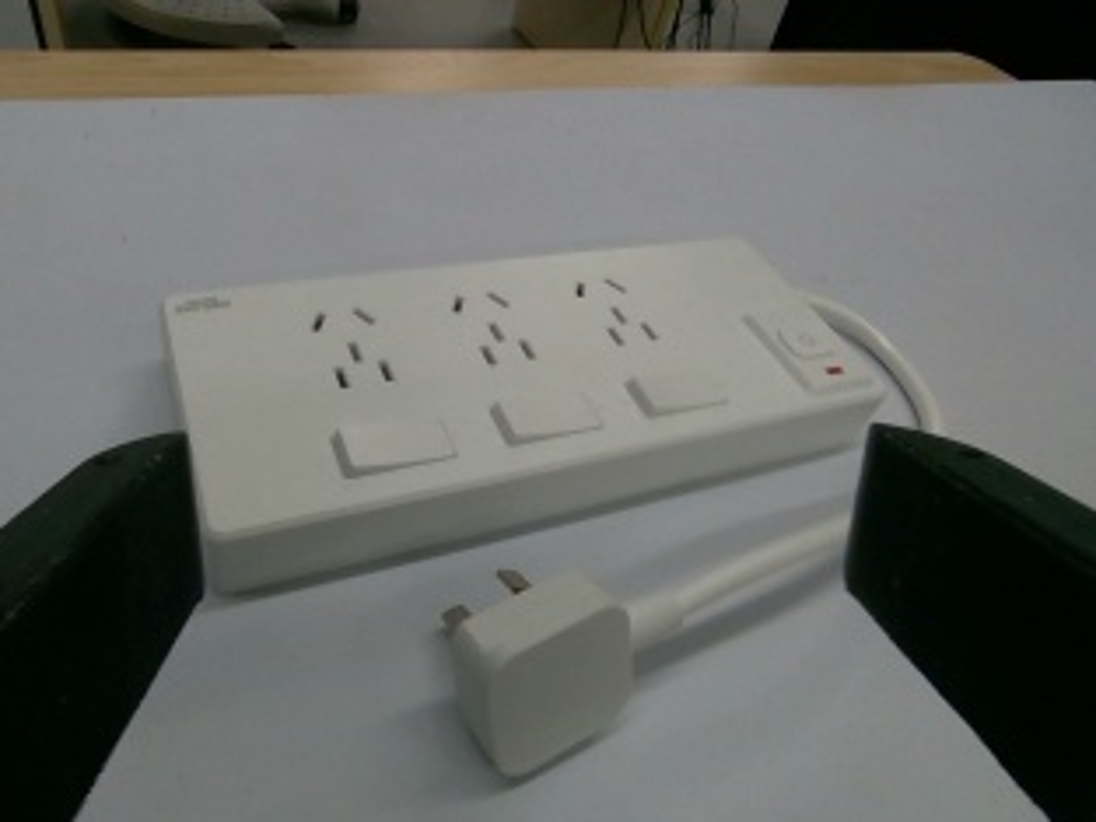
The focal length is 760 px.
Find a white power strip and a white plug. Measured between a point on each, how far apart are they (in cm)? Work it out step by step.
White power strip: at (432, 407), depth ≈ 20.4 cm
White plug: at (540, 652), depth ≈ 15.0 cm
Offset in the image plane ≈ 5.4 cm
Depth offset = 20.4 - 15.0 = 5.4 cm
Straight-line distance = √(offset in the image plane² + depth offset²) = √(5.4² + 5.4²) = 7.6 cm
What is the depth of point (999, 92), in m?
0.521
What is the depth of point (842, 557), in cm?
22.4
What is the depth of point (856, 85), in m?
0.484
